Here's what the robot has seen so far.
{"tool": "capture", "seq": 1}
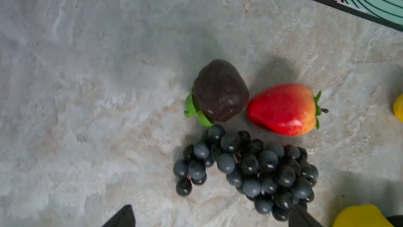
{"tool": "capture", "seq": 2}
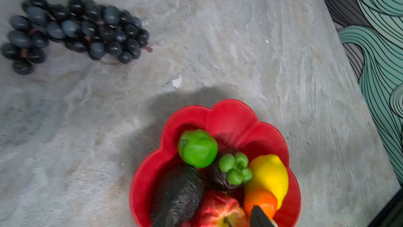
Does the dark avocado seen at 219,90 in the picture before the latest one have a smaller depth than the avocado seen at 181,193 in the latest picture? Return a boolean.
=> True
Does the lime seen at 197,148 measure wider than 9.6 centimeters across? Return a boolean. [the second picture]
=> False
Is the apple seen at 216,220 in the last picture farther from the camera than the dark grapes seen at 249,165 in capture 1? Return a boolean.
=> True
